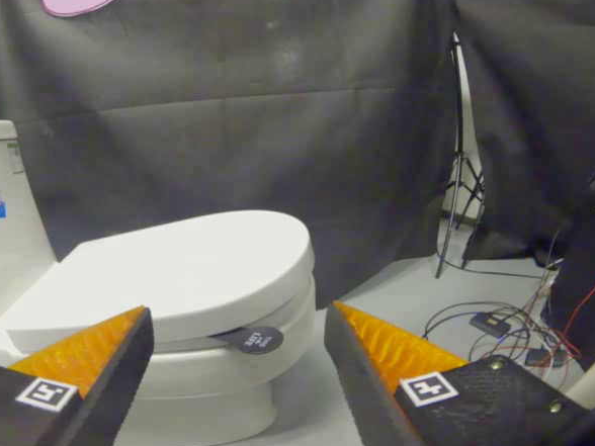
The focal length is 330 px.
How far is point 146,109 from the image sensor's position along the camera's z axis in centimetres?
66.8

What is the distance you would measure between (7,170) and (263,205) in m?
0.60

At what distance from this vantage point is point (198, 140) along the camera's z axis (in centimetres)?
73.4

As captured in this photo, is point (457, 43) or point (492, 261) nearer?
point (457, 43)

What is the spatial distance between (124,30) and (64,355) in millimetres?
820

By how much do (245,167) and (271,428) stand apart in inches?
27.18

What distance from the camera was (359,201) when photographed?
938mm

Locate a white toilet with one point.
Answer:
(193, 402)

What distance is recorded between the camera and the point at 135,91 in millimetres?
643

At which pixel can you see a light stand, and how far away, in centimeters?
[458, 183], 111.2 centimeters

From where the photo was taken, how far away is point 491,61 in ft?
2.89

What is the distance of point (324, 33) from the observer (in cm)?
73.5

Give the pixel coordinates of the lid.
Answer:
(183, 270)

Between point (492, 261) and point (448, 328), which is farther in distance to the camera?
point (492, 261)

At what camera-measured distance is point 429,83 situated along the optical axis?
876mm

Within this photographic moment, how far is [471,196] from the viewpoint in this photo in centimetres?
122.0

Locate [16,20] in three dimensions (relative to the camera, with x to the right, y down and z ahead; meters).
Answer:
(-0.705, -0.589, 0.457)

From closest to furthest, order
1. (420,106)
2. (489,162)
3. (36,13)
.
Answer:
(36,13), (420,106), (489,162)

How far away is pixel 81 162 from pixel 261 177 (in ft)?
1.49

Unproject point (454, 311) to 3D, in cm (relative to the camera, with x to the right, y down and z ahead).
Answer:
(47.4, 31.0, 88.0)
